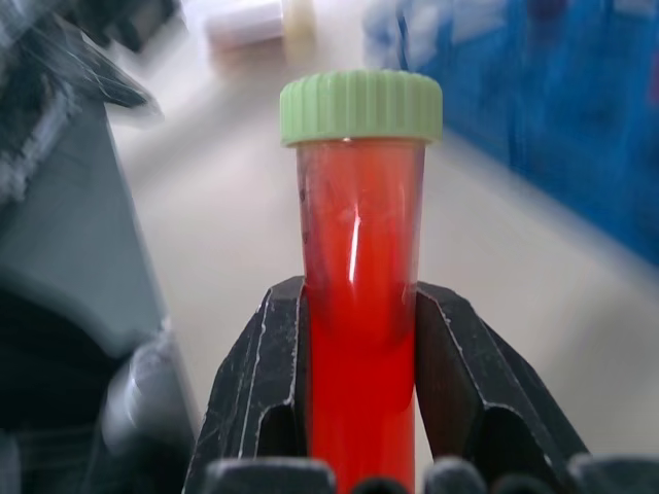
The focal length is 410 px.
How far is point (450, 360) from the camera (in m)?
0.068
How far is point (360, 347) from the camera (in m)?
0.080
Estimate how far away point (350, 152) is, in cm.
7.3
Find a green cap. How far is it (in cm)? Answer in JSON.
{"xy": [355, 103], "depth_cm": 6.9}
